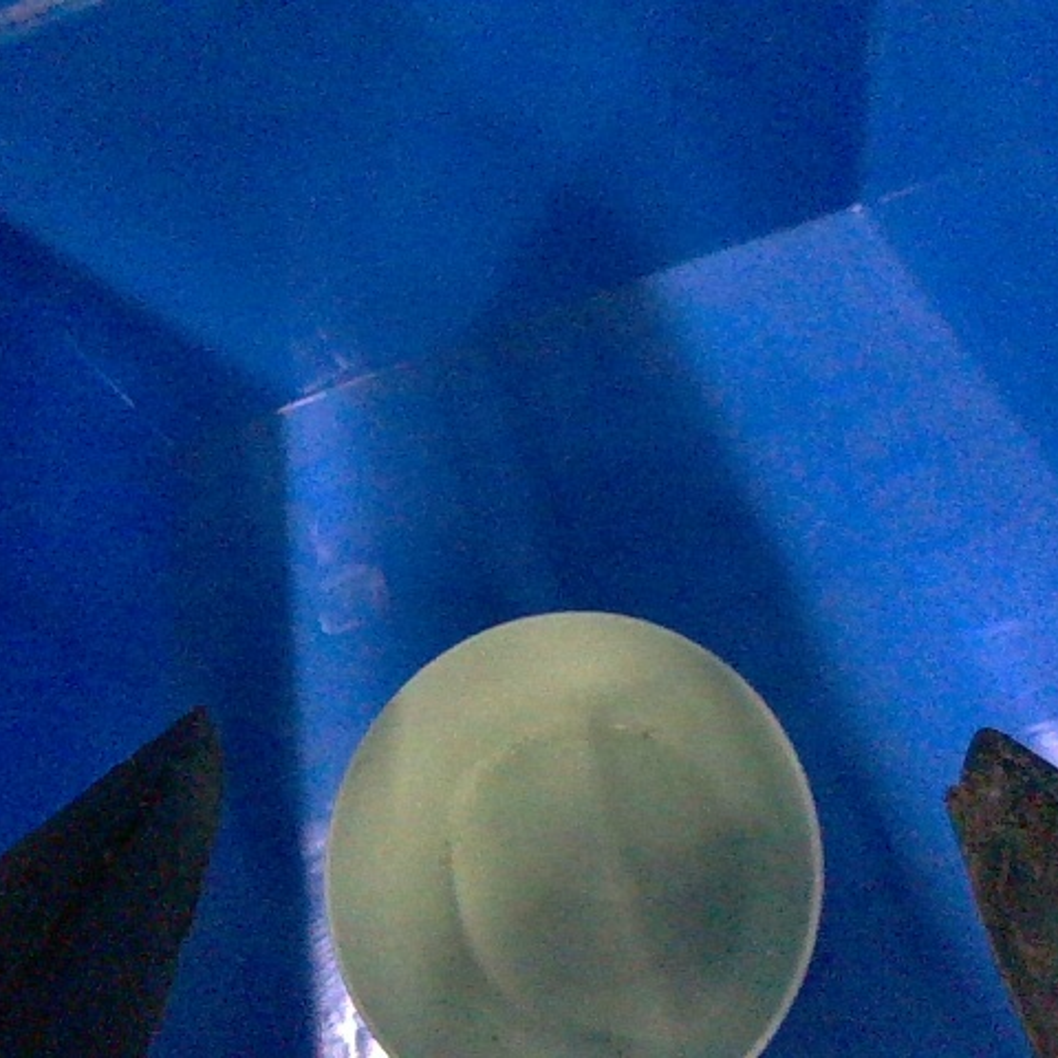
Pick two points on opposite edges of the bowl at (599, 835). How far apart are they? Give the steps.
True span: about 11.9 cm
Edges: (329, 835), (818, 835)
Span in pixels = 818 - 329 = 489 px
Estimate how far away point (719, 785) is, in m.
0.242
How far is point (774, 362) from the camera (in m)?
0.338
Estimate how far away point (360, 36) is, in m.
0.273
